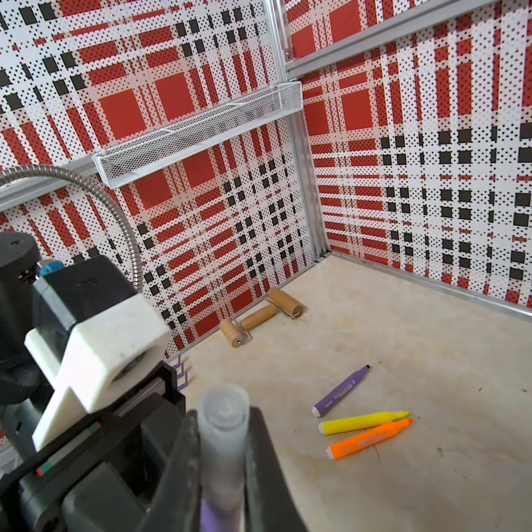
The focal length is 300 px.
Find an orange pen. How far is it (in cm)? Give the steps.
Position in the image: (381, 433)
Opposite edges: (327, 455), (412, 420)
Span in pixels = √((412 - 327)² + (455 - 420)²) = 92 px
Real span ≈ 12.4 cm
Distance from the camera = focal length × real span / span in pixels = 300 × 12.4 / 92 = 40.4 cm
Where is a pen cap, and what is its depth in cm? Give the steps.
Position in the image: (225, 405)
Opposite edges: (200, 447), (244, 450)
Span in pixels = √((244 - 200)² + (450 - 447)²) = 44 px
Real span ≈ 1.1 cm
Distance from the camera = focal length × real span / span in pixels = 300 × 1.1 / 44 = 7.5 cm
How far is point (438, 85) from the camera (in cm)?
48.4
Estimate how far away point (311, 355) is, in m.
0.56
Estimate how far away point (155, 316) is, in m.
0.11
